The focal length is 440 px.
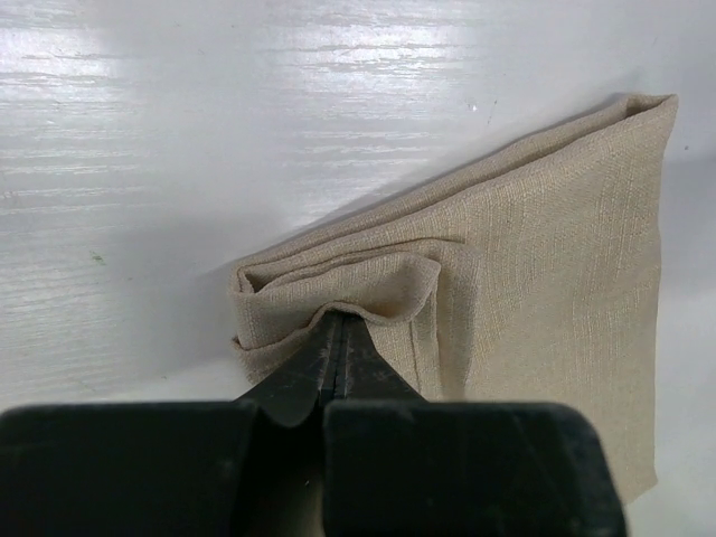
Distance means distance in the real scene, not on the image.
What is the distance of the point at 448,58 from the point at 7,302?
0.141 m

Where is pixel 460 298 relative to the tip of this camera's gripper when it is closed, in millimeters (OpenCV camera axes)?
(41, -8, 6)

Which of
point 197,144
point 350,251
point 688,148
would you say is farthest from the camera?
point 688,148

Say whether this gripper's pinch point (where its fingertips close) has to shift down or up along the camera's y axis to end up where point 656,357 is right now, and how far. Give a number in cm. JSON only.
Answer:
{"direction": "down", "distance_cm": 2.9}

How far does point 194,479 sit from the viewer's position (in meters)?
0.031

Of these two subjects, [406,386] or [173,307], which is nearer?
[406,386]

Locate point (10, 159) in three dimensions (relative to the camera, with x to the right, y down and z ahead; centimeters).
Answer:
(-8.4, -2.8, 10.3)

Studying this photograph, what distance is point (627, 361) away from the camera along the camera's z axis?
0.216 meters

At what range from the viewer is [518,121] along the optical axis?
146mm

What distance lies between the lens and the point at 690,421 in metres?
0.285

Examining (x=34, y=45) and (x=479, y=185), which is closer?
(x=34, y=45)

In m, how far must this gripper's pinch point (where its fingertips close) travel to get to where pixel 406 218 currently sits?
0.041

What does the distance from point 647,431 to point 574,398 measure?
0.258ft

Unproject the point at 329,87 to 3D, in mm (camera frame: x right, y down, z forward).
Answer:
(-9, -52, 121)

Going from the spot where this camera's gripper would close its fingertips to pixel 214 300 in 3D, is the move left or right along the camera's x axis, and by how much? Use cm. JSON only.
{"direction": "left", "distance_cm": 4.0}

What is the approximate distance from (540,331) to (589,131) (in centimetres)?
8.2

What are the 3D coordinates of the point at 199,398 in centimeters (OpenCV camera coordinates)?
(-5.5, 4.2, 14.8)

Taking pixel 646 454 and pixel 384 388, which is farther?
pixel 646 454

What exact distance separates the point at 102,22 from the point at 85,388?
0.335 feet

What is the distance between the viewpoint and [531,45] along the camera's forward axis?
137 mm

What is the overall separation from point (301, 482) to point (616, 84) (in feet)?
0.551

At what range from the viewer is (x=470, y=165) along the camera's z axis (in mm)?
147

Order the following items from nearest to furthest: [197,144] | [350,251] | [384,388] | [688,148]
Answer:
1. [384,388]
2. [197,144]
3. [350,251]
4. [688,148]

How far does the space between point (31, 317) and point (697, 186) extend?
25.5cm

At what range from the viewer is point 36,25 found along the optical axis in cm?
9.5

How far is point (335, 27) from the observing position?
0.115 metres

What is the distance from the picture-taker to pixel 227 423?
34mm
